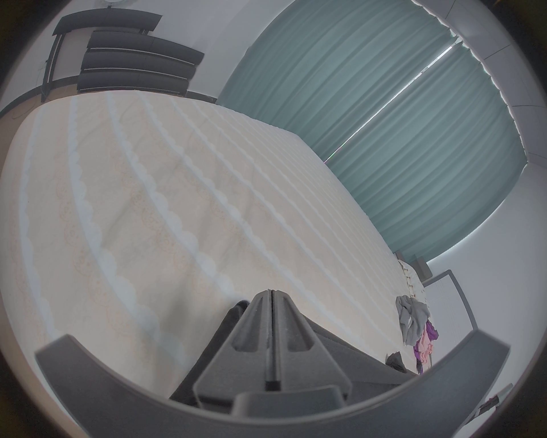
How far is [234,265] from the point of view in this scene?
0.16m

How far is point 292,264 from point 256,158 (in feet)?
0.87

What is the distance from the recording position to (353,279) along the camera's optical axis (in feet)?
1.07

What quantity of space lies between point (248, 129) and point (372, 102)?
137.0cm

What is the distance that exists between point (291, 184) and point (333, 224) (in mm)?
178

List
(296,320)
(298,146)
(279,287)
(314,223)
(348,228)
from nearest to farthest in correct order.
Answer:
(296,320), (279,287), (314,223), (348,228), (298,146)

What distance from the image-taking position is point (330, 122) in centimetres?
123.5

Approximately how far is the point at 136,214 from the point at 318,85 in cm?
177.1

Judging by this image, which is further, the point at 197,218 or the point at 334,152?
the point at 334,152

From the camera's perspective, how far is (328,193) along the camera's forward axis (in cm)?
61.9

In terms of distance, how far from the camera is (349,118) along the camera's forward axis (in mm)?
1142

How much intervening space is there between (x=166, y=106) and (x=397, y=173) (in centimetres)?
168.7

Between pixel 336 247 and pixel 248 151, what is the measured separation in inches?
12.94

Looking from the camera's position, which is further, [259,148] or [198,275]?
[259,148]

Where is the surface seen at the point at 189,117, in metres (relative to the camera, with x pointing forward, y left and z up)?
(0.276, 0.194, 0.237)

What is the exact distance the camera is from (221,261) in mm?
156

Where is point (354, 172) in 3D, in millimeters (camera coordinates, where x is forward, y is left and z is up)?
(1309, -802, 454)

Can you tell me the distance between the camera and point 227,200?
212 millimetres

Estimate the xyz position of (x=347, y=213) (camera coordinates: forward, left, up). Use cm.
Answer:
(64.9, -35.0, 2.6)

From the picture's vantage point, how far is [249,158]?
0.33 meters

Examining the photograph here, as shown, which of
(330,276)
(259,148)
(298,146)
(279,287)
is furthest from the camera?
(298,146)

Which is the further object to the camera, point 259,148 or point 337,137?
point 337,137

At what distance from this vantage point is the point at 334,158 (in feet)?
4.41
